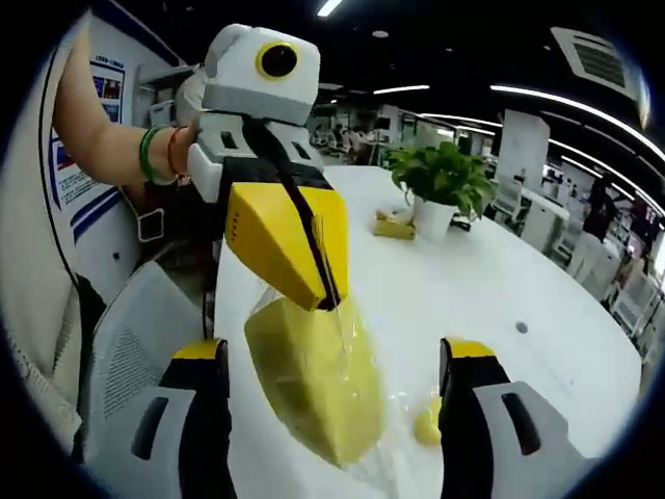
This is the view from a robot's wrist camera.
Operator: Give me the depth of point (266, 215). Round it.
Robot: 7 centimeters, roughly.
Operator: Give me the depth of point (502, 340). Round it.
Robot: 32 centimeters, roughly.
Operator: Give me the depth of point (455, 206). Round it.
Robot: 62 centimeters, roughly.
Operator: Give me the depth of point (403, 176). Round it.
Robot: 68 centimeters, roughly.
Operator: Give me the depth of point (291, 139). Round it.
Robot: 12 centimeters, roughly.
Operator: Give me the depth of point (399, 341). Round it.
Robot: 35 centimeters, roughly.
